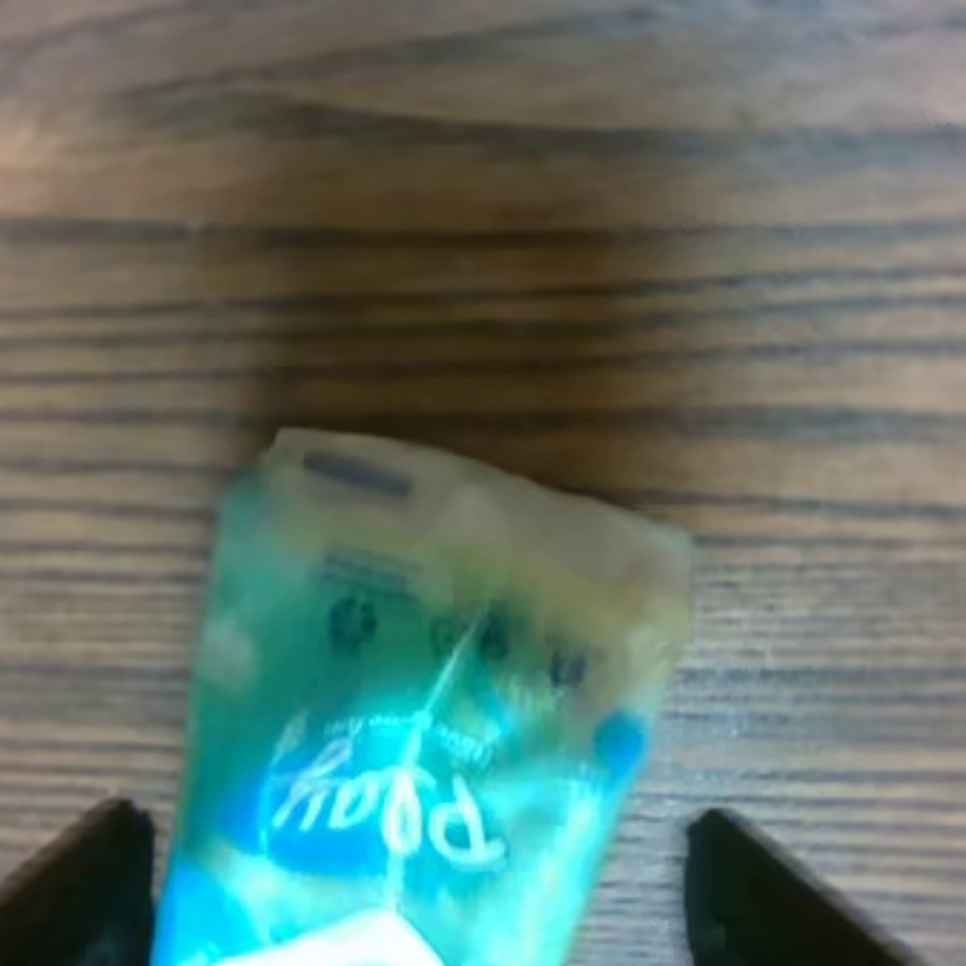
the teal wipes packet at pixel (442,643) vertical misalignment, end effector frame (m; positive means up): 0.021
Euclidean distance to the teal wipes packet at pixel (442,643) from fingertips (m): 0.022
